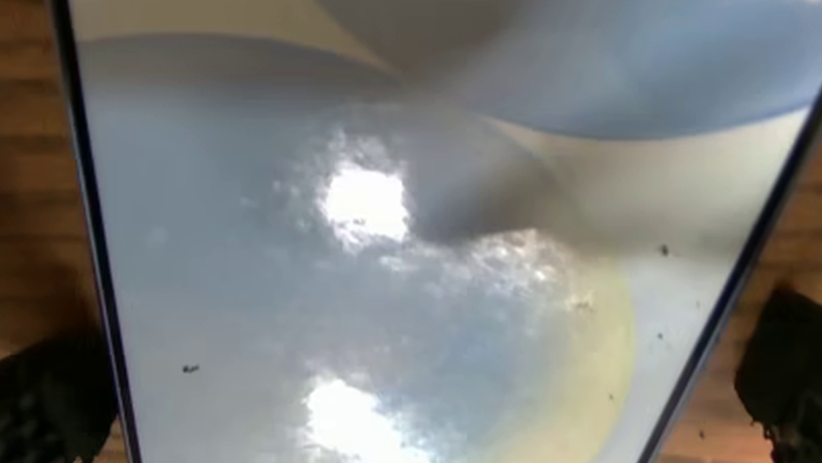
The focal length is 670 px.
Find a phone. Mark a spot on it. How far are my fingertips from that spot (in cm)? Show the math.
Where the fingertips would meet: pixel (398, 370), depth ≈ 9.5 cm
Phone: pixel (449, 94), depth ≈ 7.1 cm
Ahead = object depth - fingertip depth = 7.1 - 9.5 = -2.4 cm
Right of the fingertips ≈ 0.6 cm
Down from the fingertips ≈ -3.8 cm
Distance = √(ahead² + right² + down²) = √((-2.4)² + 0.6² + (-3.8)²) = 4.5 cm
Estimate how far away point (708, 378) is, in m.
0.10
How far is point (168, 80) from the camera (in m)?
0.07
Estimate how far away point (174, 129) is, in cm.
7.3
